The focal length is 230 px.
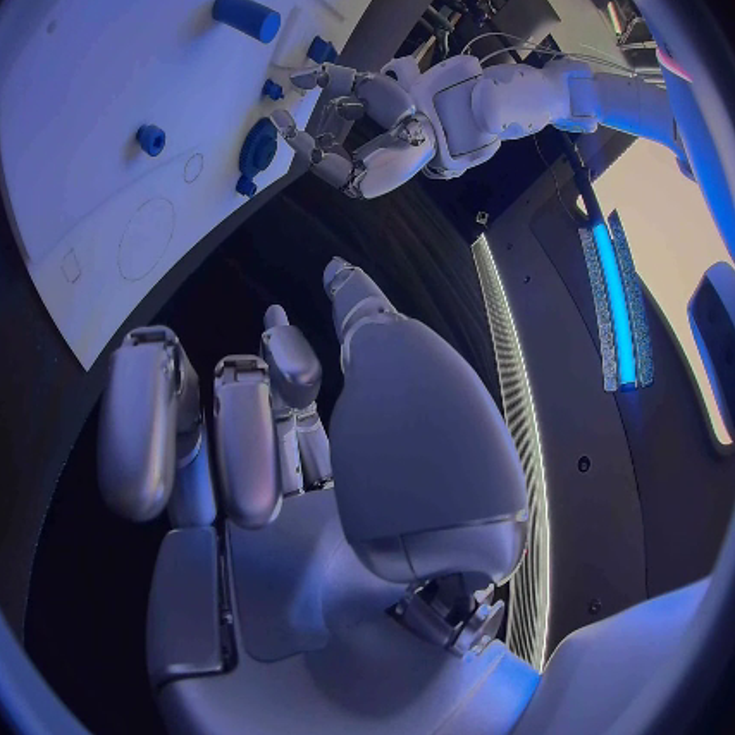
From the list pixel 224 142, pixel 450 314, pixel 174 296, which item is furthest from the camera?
pixel 450 314

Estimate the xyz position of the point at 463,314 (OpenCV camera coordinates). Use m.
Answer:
(0.751, -0.323, 1.705)

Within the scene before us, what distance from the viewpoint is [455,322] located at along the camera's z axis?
4.923ft

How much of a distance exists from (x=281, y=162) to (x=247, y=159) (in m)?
0.146

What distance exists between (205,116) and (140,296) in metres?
0.147

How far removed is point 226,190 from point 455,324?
1497 millimetres

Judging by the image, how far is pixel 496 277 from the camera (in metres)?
2.415

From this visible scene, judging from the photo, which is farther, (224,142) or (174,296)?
(174,296)

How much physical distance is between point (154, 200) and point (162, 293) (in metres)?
0.133

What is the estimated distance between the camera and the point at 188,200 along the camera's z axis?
150 mm

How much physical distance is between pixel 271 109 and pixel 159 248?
0.555 ft

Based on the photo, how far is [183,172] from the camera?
12.3cm

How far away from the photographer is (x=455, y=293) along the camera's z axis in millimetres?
1697

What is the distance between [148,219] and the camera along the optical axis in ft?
0.376

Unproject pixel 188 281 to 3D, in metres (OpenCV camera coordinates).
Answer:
(-0.249, -0.095, 0.253)

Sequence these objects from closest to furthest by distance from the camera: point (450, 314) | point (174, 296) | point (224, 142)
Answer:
point (224, 142) < point (174, 296) < point (450, 314)

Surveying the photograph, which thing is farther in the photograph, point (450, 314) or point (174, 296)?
point (450, 314)

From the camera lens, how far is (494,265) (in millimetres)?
2494

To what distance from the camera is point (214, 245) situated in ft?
0.932

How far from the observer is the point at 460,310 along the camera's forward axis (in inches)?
65.72

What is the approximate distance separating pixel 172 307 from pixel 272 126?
0.223 metres

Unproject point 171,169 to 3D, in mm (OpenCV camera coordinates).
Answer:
(-145, -119, 108)
